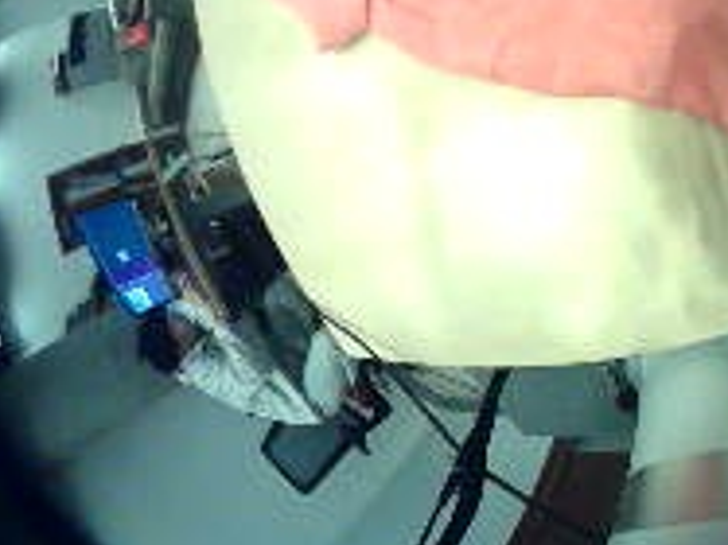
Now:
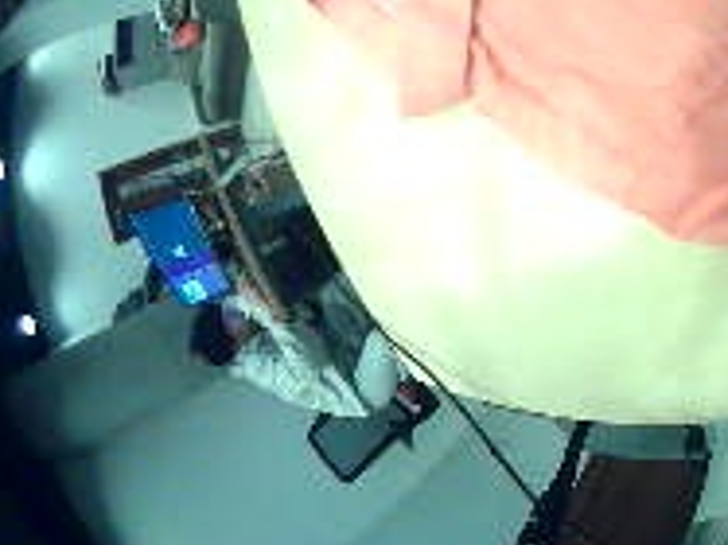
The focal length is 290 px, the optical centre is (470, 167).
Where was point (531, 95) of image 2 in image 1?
[412, 14]
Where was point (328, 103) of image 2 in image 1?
[262, 61]
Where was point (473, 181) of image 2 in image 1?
[375, 104]
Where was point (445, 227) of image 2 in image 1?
[355, 158]
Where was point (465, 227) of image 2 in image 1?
[371, 153]
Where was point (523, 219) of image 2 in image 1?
[416, 132]
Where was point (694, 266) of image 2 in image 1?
[565, 151]
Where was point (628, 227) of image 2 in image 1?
[500, 120]
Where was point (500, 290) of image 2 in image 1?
[405, 214]
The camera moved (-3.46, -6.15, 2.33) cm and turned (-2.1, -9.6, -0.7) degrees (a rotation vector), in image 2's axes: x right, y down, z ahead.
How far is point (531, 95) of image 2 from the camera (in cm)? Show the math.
Same point in image 1: (412, 14)
Lens distortion: too large to triangulate
Depth ≈ 13.3 cm
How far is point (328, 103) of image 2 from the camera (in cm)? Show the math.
Same point in image 1: (262, 61)
Lens distortion: too large to triangulate
Depth ≈ 25.8 cm
